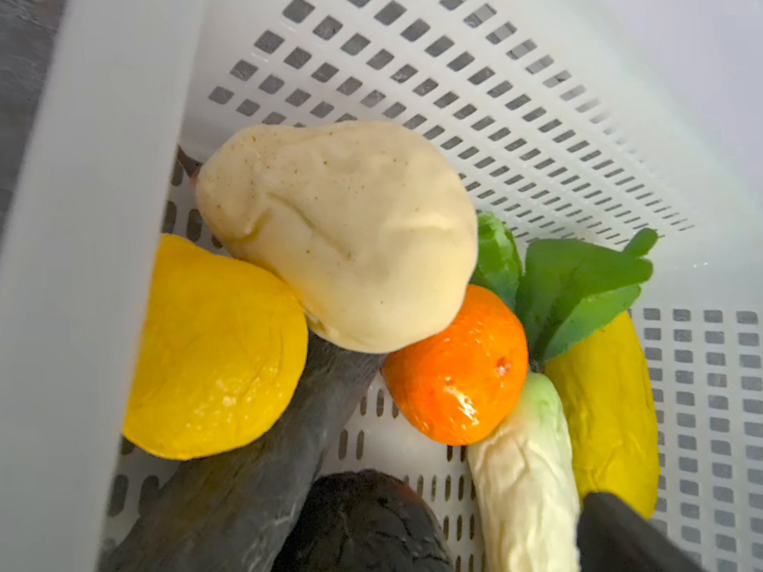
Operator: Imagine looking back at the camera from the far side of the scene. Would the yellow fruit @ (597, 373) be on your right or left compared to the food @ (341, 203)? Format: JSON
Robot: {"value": "left"}
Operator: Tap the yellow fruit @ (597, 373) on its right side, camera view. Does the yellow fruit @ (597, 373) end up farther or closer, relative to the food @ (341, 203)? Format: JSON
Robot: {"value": "closer"}
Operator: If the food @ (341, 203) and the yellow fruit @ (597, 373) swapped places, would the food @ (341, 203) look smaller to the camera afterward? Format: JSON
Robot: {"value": "yes"}
